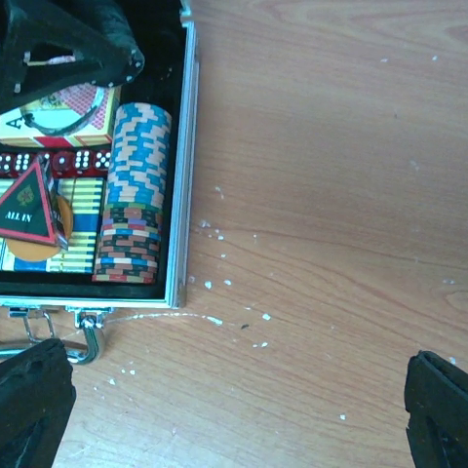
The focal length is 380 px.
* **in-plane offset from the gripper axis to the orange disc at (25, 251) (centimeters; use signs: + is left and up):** [14.3, -5.4]
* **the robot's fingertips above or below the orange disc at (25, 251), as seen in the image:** below
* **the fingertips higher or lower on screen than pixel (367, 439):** higher
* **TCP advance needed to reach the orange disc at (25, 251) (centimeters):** 14.4
